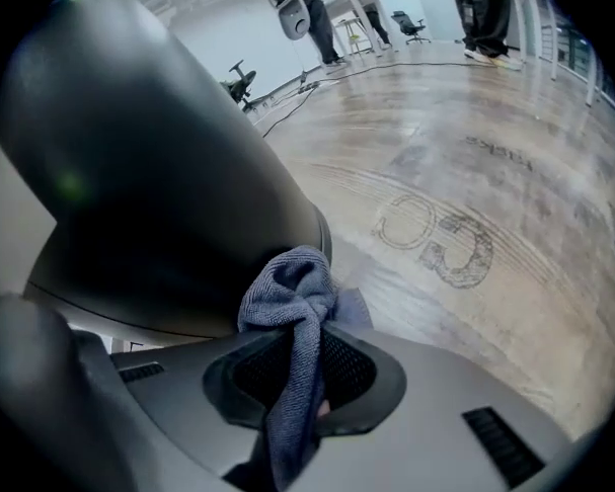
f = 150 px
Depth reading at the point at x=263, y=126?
Approximately 679 mm

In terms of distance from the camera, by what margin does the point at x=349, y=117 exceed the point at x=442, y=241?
Approximately 180 mm

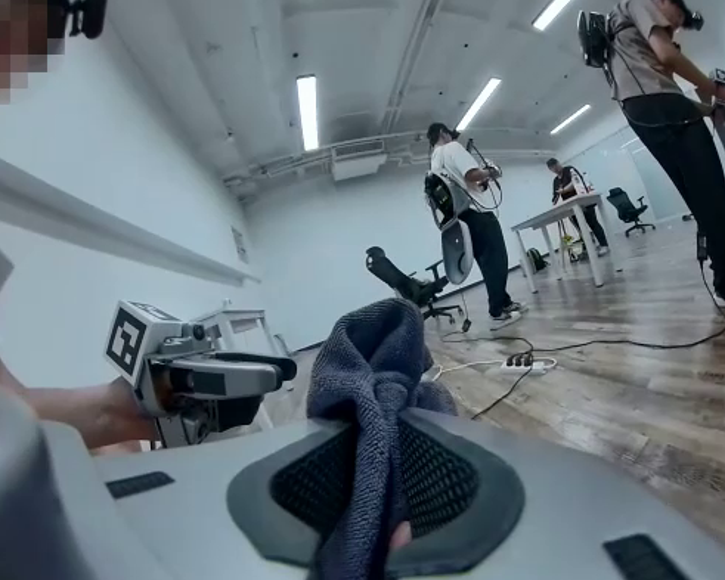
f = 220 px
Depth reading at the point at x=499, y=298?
Approximately 1536 mm

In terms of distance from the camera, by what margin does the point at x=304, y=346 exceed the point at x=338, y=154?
Approximately 557 mm

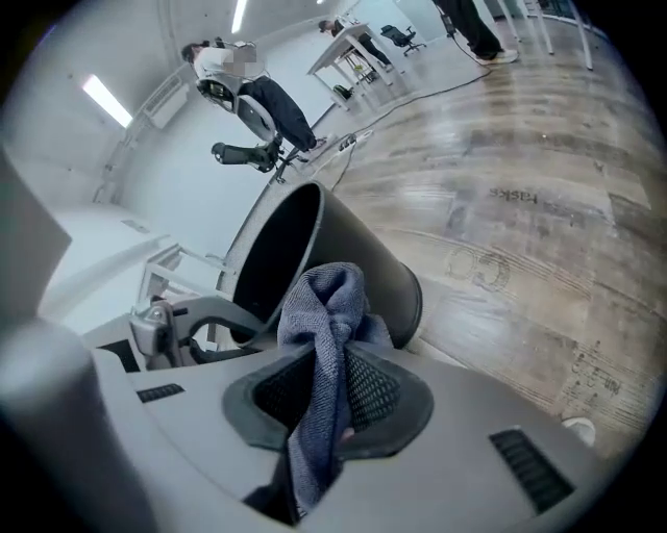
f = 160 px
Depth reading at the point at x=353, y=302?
Approximately 108 mm

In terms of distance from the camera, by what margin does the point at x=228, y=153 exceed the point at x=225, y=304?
Approximately 1380 mm

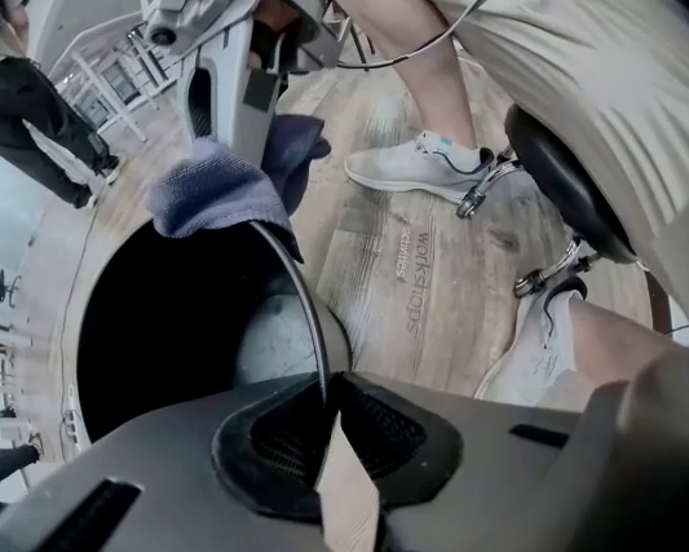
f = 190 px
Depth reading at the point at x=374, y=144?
Approximately 468 mm

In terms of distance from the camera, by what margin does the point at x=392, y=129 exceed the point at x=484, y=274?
Approximately 154 mm

